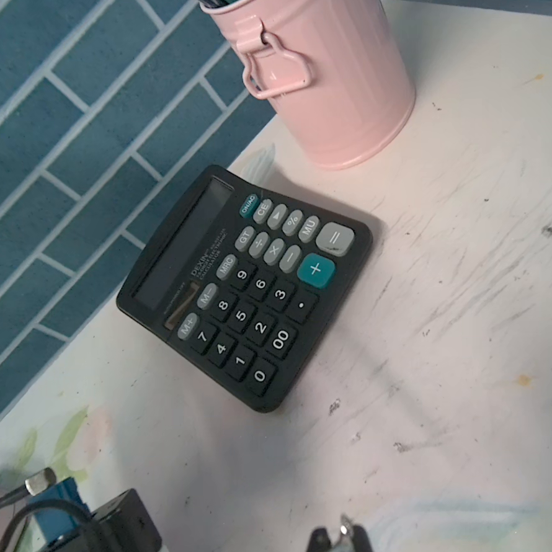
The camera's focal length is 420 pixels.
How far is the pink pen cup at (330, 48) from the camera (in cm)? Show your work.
Physical size ≈ 8.7 cm
Edge pixels: (249, 92), (387, 18)
Size in pixels = √((387 - 249)² + (92 - 18)²) = 157 px
Distance = focal length · physical size / size in pixels = 420 · 8.7 / 157 = 23.3 cm
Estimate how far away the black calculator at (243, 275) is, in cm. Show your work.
Physical size ≈ 11.7 cm
Edge pixels: (191, 362), (291, 197)
Size in pixels = √((291 - 191)² + (362 - 197)²) = 193 px
Distance = focal length · physical size / size in pixels = 420 · 11.7 / 193 = 25.5 cm
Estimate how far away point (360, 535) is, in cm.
8.9
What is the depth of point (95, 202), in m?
0.389
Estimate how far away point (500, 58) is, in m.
0.273
